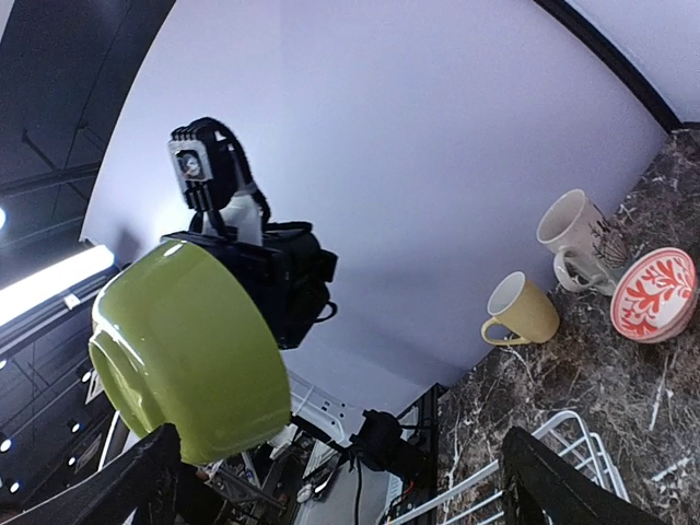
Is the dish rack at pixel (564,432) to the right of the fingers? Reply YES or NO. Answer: YES
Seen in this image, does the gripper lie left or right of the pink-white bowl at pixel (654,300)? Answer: left
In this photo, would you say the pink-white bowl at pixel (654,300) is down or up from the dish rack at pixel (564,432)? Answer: up
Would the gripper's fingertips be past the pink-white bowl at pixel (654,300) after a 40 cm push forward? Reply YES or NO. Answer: YES
